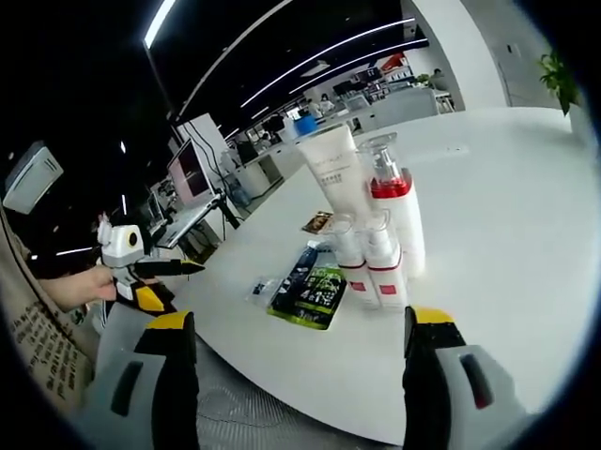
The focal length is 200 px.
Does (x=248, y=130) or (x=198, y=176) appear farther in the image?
(x=248, y=130)

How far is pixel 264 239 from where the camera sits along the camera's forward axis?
502 mm

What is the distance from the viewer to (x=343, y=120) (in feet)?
7.599

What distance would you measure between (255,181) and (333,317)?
133.55 inches

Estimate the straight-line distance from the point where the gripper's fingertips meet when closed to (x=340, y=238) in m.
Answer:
0.057

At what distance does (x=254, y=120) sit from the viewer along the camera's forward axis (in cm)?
443.9

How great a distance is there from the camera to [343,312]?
0.219 metres

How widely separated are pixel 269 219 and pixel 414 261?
0.466 metres

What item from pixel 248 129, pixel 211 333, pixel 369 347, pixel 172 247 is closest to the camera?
pixel 369 347

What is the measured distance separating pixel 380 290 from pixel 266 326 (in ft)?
0.575

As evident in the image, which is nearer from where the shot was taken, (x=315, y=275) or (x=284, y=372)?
(x=284, y=372)

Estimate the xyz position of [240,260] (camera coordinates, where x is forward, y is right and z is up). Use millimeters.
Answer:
(468, -144, -90)

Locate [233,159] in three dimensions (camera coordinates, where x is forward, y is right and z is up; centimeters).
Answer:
(330.9, -119.3, 116.2)

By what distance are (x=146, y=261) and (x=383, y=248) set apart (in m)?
0.363

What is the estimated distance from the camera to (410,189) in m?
0.154

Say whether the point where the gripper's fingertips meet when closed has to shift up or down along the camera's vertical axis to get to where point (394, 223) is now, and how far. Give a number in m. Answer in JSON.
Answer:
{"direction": "up", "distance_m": 0.056}

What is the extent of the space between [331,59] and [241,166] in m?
3.290

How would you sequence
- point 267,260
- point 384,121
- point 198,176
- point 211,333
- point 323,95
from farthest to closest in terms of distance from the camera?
point 323,95
point 384,121
point 198,176
point 267,260
point 211,333

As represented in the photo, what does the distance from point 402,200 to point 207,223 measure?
2.110 m

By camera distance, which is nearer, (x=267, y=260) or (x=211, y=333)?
(x=211, y=333)

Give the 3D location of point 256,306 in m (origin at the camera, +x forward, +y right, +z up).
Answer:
(0.302, -0.070, -0.136)

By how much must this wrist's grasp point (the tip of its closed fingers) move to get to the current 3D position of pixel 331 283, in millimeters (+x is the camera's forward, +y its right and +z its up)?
(135, 34, -28)

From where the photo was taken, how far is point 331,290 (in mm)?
255

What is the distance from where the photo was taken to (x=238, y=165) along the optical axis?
334.9 centimetres

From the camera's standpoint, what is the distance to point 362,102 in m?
2.609

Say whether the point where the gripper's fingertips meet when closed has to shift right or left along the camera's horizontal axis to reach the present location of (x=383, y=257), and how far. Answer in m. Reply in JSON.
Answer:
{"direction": "right", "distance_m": 0.055}

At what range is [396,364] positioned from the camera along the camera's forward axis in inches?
5.27
